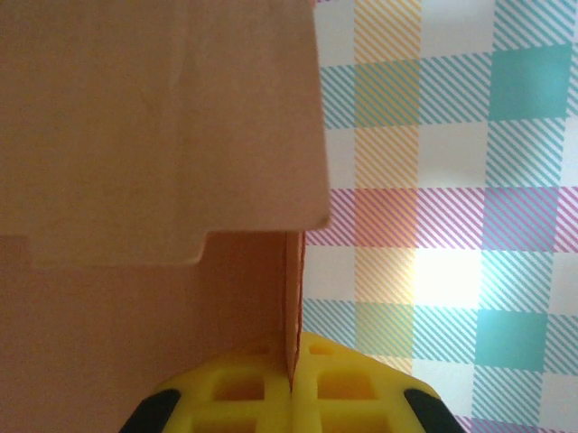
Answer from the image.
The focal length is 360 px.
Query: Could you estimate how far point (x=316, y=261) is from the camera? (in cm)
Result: 55.3 cm
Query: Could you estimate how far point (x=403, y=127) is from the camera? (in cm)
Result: 49.4 cm
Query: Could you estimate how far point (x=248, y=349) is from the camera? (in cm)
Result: 8.0 cm
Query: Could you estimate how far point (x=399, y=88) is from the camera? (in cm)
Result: 48.7 cm
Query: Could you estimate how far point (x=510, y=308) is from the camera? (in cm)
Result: 49.6 cm
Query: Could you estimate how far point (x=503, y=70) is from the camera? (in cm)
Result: 45.4 cm
